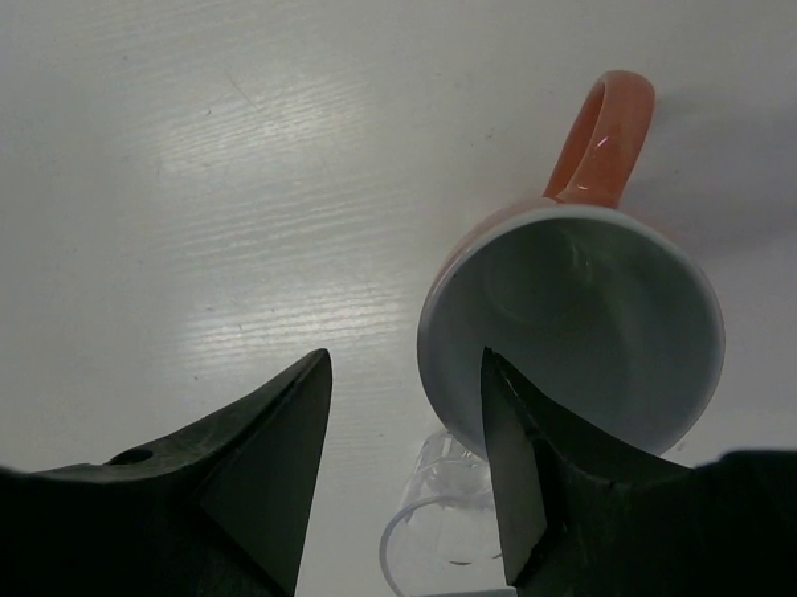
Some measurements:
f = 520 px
fingertip-to-salmon-pink mug at (577, 330) lateral offset = right 70 mm
range to the salmon-pink mug at (577, 330) = 218 mm
